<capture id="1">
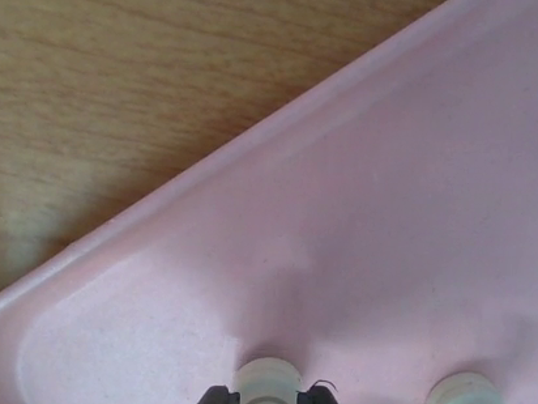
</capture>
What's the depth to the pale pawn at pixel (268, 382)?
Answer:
99 mm
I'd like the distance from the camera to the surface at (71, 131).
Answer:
97 mm
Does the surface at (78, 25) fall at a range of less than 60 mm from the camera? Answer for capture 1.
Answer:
no
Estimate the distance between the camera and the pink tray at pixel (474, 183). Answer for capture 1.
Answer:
98 mm
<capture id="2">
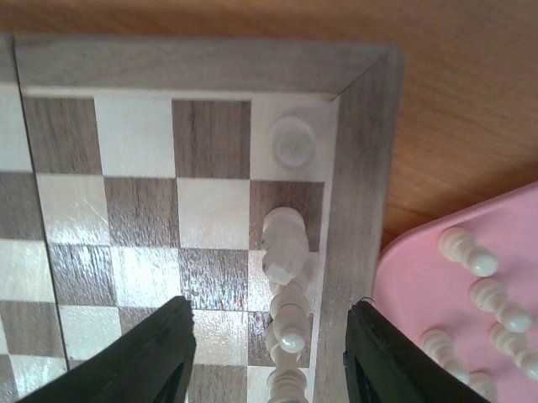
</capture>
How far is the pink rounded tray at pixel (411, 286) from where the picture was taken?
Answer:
168 mm
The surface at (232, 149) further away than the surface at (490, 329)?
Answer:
no
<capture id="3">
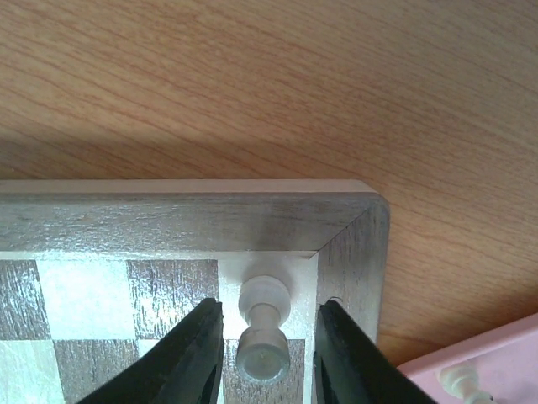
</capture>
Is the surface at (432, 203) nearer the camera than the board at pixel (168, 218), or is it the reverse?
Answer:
the board at pixel (168, 218)
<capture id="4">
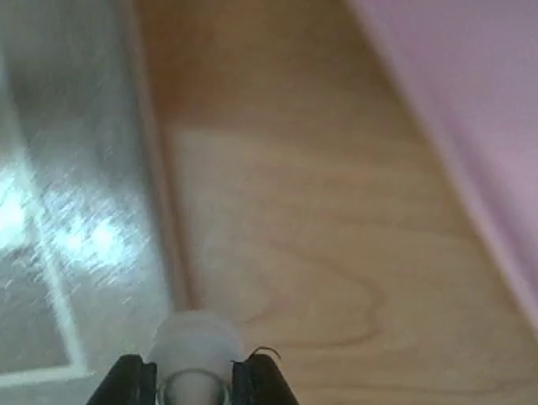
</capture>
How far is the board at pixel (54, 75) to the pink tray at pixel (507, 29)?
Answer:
94 mm
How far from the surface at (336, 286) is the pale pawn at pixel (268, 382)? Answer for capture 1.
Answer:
23 mm
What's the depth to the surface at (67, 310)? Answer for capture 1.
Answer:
106 mm
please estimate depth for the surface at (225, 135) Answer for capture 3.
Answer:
122 mm
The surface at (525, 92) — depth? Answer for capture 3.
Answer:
117 mm
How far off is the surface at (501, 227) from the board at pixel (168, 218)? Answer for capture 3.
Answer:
128 mm
